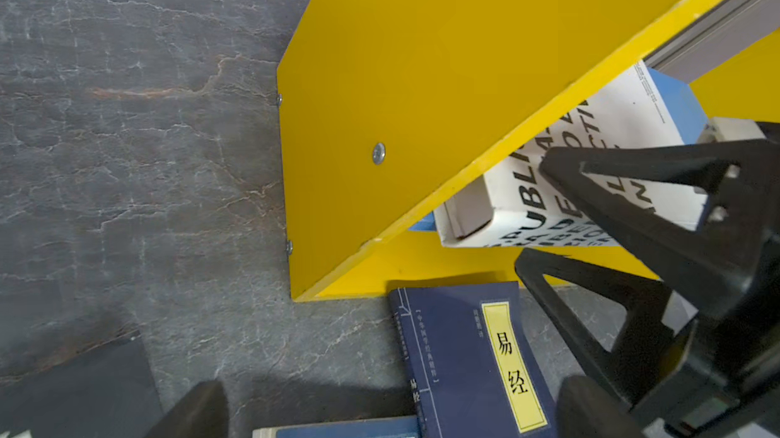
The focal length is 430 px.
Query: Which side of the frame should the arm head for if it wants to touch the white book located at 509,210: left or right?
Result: right
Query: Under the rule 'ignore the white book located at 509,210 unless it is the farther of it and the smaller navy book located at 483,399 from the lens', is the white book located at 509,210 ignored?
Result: yes
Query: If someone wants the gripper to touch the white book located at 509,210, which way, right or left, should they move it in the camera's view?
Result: right
